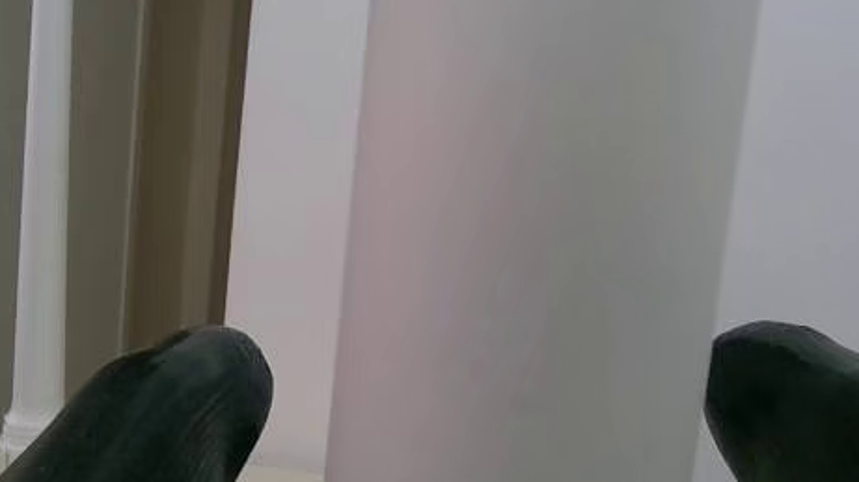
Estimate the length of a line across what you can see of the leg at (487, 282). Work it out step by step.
True size ≈ 4.0 cm
Opposite edges: (346, 269), (716, 305)
Apparent size = √((716 - 346)² + (305 - 269)²) = 372 px
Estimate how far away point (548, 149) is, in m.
0.070
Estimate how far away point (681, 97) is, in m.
0.072
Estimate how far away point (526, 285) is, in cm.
7.1
